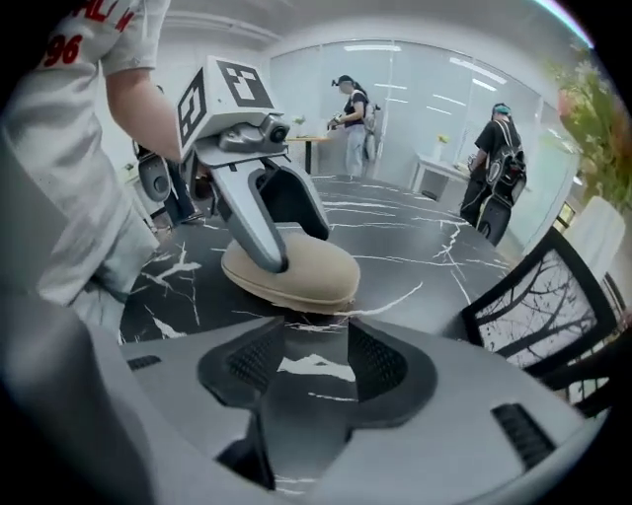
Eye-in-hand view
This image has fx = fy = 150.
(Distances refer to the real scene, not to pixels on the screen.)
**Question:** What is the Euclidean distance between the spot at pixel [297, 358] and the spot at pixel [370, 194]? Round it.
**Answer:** ~17 in

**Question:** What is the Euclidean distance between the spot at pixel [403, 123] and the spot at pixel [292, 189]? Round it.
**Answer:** ~101 in

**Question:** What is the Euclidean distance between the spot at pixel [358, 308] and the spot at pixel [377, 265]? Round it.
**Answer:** ~3 in

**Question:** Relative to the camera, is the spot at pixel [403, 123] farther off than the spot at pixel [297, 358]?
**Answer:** yes

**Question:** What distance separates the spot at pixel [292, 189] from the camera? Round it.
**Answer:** ~6 in

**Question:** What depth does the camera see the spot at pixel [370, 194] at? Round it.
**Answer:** ~16 in

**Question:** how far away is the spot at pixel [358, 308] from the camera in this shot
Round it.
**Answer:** ~6 in

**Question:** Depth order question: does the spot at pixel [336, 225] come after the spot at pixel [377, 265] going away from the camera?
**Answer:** yes

